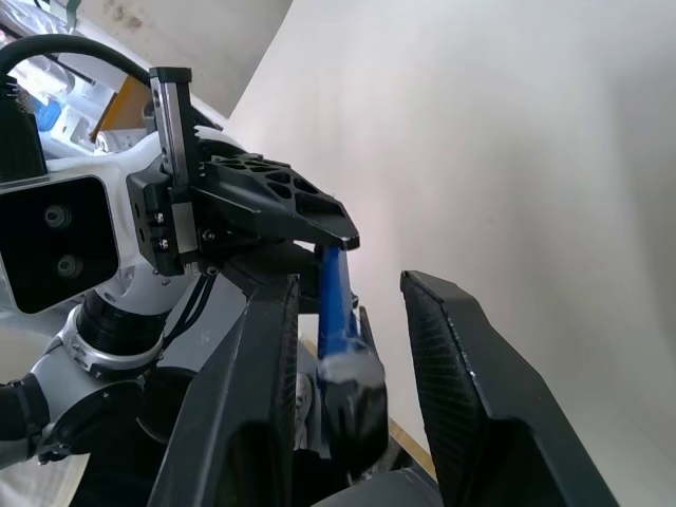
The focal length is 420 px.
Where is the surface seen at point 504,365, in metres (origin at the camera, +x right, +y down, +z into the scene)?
(0.027, 0.018, 0.064)

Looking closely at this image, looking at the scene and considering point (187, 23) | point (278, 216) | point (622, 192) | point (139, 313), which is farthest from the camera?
point (187, 23)

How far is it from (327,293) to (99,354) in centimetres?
23.0

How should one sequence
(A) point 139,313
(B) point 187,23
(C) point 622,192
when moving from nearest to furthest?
(C) point 622,192 → (A) point 139,313 → (B) point 187,23

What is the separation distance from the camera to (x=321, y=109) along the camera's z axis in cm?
42.6

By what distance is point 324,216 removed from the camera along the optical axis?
117 millimetres

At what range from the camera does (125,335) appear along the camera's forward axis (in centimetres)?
26.6

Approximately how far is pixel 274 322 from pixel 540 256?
166 mm

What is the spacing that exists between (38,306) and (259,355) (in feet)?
0.36

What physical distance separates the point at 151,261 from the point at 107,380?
0.17 m

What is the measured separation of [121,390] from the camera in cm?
28.8

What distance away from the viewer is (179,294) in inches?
10.36

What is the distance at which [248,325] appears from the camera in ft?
0.23

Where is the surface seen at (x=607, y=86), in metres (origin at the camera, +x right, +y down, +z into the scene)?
(0.138, -0.082, 0.202)

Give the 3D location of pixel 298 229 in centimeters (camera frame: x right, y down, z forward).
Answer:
(-0.9, -0.6, 11.6)

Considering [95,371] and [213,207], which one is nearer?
[213,207]

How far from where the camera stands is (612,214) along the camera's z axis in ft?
0.59

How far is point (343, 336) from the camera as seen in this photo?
9.3 centimetres

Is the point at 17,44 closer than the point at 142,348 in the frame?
Yes

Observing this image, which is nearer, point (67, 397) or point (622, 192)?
point (622, 192)

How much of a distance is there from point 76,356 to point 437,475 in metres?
0.28

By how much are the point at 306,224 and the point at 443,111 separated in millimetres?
210

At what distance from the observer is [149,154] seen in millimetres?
176
